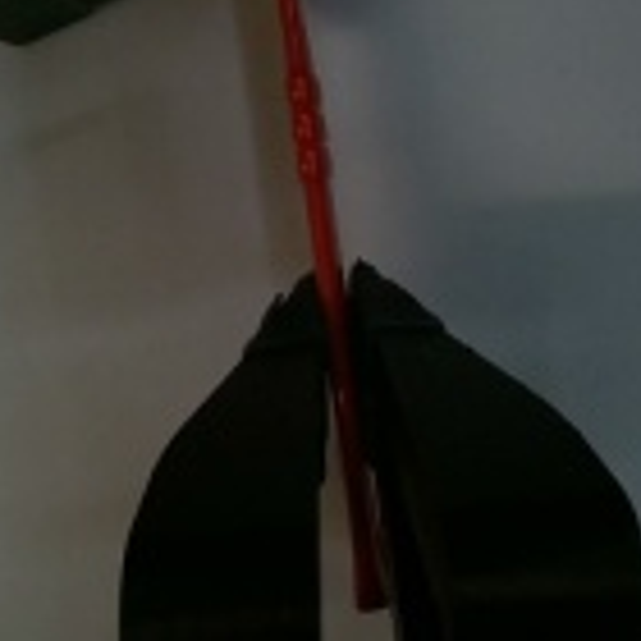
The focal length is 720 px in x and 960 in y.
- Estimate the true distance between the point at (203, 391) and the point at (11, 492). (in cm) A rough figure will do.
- Somewhere around 5 cm.
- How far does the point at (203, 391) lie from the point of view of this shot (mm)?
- Looks like 178 mm.
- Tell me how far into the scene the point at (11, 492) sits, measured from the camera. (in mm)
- Looks like 185 mm.
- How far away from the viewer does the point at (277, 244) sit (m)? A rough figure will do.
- Maybe 0.17 m.
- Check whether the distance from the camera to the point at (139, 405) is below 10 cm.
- no
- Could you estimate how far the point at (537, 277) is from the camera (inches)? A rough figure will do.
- Roughly 7 in from the viewpoint.
